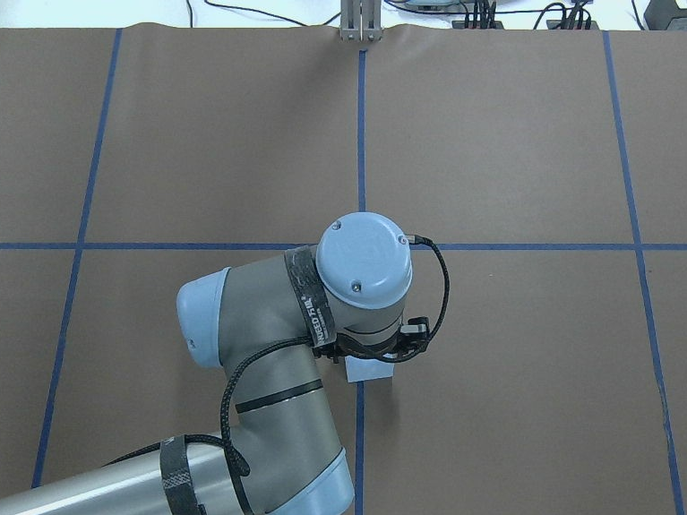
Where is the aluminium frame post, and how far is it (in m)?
(360, 21), 0.991 m
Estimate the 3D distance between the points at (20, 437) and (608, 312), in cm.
79.2
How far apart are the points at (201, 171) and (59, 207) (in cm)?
21.1
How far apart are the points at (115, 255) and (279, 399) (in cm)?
51.9
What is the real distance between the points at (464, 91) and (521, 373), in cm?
46.8
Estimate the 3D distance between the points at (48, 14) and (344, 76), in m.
0.619
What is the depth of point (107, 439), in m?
0.796
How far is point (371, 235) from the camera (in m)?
0.494
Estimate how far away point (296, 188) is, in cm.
93.3
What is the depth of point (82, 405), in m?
0.814
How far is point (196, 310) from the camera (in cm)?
49.6
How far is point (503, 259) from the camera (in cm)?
89.4
